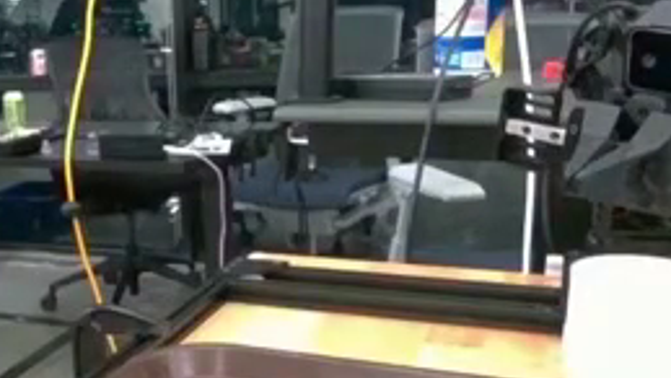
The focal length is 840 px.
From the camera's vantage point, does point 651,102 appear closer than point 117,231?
Yes

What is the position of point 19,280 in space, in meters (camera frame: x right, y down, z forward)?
(-1.438, 0.407, 3.642)

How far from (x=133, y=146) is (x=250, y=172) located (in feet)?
2.192

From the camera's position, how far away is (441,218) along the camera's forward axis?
2.123 meters

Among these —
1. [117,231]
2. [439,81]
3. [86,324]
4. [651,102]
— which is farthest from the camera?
[117,231]

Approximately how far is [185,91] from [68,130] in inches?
63.13

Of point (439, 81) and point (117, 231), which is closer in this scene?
point (439, 81)

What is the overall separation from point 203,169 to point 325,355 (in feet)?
5.124

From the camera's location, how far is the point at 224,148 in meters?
2.192

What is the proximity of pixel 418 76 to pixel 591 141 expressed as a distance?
25.85 inches

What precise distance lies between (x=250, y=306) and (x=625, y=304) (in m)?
0.334

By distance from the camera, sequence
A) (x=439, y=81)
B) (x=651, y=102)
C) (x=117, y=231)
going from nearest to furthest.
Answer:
1. (x=651, y=102)
2. (x=439, y=81)
3. (x=117, y=231)

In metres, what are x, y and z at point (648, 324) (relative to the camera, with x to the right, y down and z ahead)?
(0.210, 0.095, 0.619)

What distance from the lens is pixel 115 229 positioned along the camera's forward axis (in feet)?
11.586

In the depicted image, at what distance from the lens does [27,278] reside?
12.099ft

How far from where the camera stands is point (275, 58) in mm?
3681

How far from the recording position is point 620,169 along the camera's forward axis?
0.541 metres

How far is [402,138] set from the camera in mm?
1138

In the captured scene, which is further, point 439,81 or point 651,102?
point 439,81

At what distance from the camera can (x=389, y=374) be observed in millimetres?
616

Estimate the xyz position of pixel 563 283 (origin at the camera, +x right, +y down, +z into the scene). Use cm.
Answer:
(20.7, 9.1, 83.5)

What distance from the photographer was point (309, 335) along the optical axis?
29.14 inches

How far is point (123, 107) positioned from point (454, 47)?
215.5 cm
